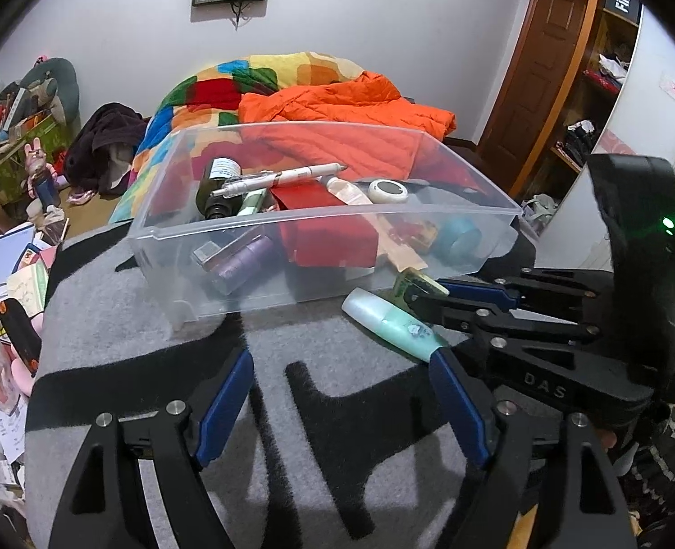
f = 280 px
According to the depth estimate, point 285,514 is 9.2cm from the camera.
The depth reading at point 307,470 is 11.0cm.
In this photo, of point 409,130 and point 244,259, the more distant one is point 409,130.
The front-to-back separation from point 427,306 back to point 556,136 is 79.7cm.
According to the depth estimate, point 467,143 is 218.2cm from the camera.
